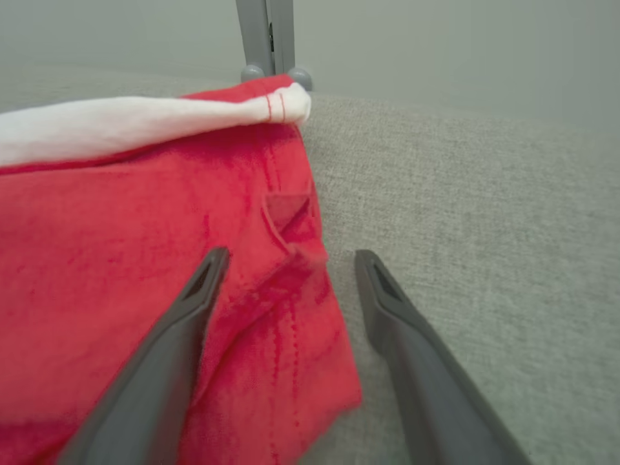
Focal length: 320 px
Could you estimate how far the red cloth at (62, 272) is from the camera, in inches? Just the number. 3.6
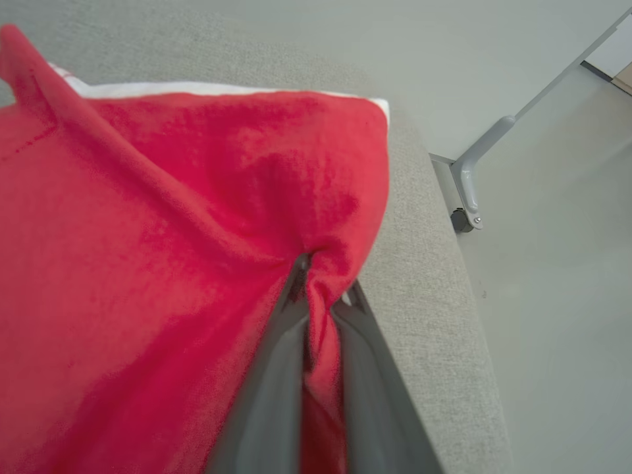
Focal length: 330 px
Could you estimate how far the spot at pixel (62, 59) is from the camera, in inches? Just the number. 6.9
